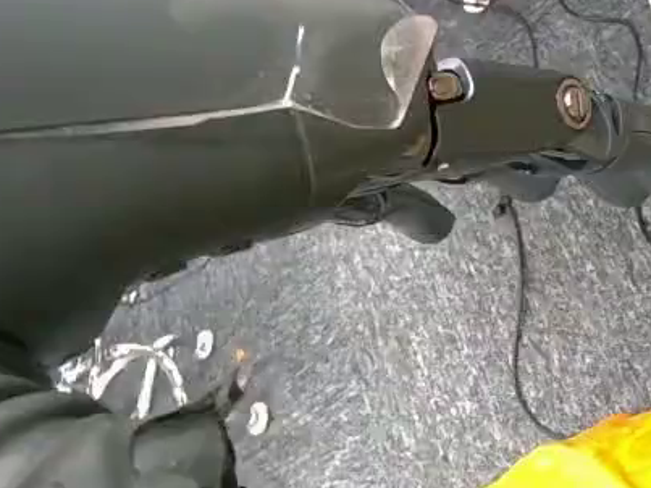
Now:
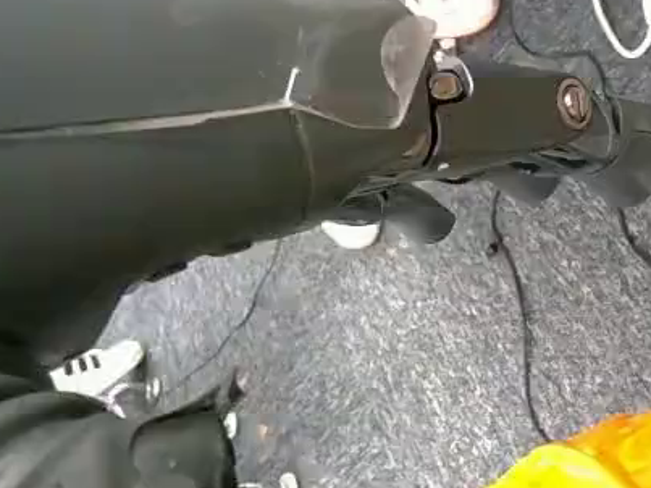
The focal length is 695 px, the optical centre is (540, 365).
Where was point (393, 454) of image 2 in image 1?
[369, 400]
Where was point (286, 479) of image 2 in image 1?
[257, 407]
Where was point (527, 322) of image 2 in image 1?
[525, 290]
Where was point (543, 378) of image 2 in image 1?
[533, 350]
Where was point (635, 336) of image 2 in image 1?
[632, 323]
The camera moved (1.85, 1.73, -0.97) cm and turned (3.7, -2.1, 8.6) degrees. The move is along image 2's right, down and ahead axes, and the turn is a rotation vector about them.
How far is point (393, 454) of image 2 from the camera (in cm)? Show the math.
Same point in image 1: (369, 400)
Lens distortion: small
Corrected for the turn = (369, 400) rotated by (-3.7, 2.1, -8.6) degrees = (405, 468)
Shift in y = 468 − 454 = 14 px
Pixels from centre = 468 − 365 = 103 px
Depth = (focal length × move down − pixels from centre × move ahead) ÷ shift = (695 × 1.73 − 103 × (-0.97)) ÷ 14 = (1202.35 − (-99.91)) ÷ 14 = 1302.26 ÷ 14 = 93.0 cm
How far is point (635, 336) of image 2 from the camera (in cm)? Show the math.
Same point in image 1: (632, 323)
Lens distortion: small
Corrected for the turn = (632, 323) rotated by (-3.7, 2.1, -8.6) degrees = (654, 352)
Shift in x = 654 − 635 = 19 px
Pixels from centre = 654 − 540 = 114 px
Depth = (focal length × move right − pixels from centre × move ahead) ÷ shift = (695 × 1.85 − 114 × (-0.97)) ÷ 19 = (1285.75 − (-110.58)) ÷ 19 = 1396.33 ÷ 19 = 73.5 cm
